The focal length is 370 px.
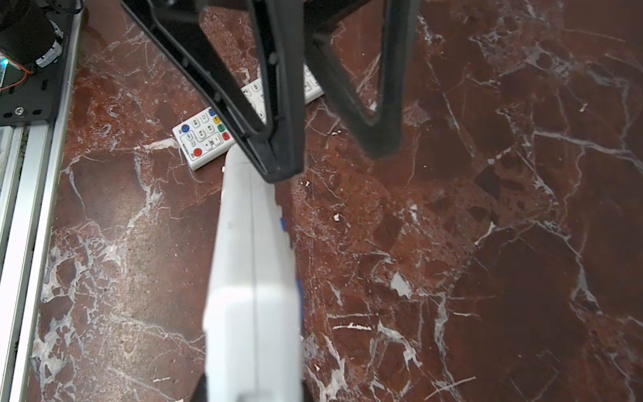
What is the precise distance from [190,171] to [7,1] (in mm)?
230

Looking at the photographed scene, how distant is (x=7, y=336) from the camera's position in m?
0.295

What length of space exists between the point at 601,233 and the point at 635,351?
0.089 metres

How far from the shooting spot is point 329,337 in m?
0.329

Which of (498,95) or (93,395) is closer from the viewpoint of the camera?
(93,395)

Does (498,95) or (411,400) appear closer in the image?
(411,400)

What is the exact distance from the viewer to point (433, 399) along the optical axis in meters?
0.325

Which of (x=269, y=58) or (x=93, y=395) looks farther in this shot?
(x=93, y=395)

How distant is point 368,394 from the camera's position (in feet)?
1.050

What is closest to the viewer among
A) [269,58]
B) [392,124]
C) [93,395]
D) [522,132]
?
[269,58]

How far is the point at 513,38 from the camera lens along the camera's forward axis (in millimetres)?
450

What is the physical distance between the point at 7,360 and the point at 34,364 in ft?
0.086

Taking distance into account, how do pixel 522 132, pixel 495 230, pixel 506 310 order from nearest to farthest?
pixel 506 310
pixel 495 230
pixel 522 132

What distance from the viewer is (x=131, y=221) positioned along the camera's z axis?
1.121 ft

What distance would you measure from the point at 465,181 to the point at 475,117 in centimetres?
6.9

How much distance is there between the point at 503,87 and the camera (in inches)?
16.85

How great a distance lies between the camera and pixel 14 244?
31.9cm

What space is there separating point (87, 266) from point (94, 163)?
0.346ft

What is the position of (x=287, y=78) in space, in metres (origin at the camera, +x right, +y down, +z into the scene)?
(-0.010, -0.031, 0.097)

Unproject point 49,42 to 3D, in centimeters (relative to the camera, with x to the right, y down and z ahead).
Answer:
(-31.8, -17.4, 36.9)

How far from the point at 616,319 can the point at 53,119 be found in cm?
56.6

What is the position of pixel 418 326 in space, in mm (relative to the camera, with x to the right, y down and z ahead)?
(77, 99, 341)

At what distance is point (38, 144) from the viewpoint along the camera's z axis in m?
0.356
